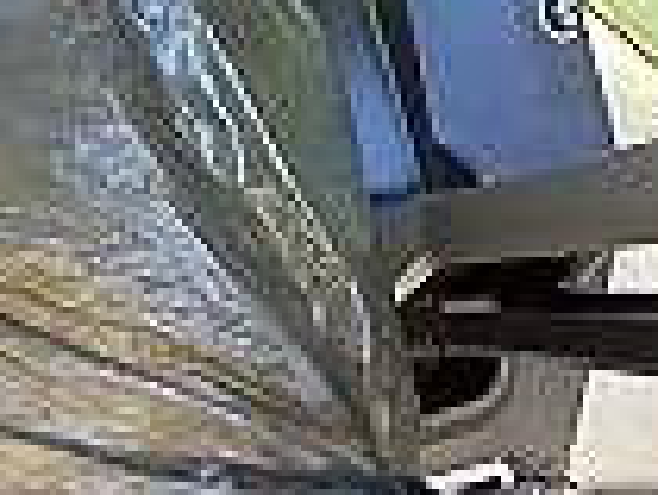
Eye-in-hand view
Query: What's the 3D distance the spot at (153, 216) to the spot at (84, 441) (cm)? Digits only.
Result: 5.1
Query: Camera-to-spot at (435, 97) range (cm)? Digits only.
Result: 55.1
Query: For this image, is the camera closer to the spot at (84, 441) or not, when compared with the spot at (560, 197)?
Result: Yep
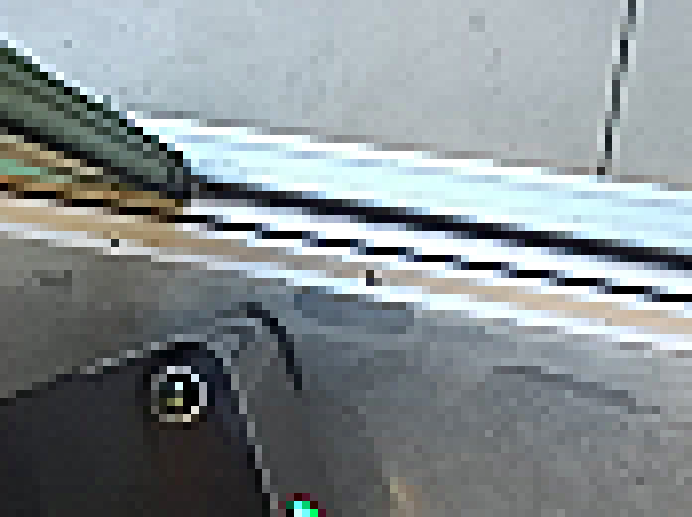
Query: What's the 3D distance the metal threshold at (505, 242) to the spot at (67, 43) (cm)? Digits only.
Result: 73.4
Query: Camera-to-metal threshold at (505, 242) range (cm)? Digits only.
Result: 93.5
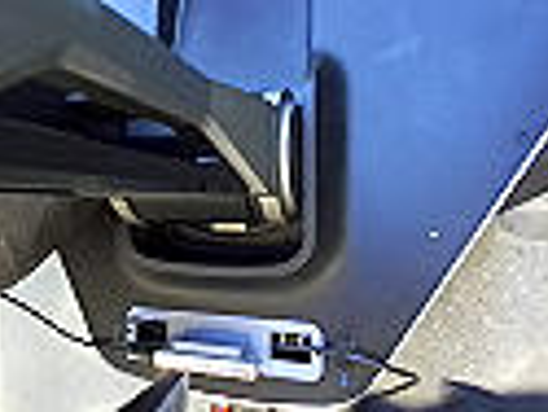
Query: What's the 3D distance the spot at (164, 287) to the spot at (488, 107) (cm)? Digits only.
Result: 36.3
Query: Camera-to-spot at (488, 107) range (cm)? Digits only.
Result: 35.3
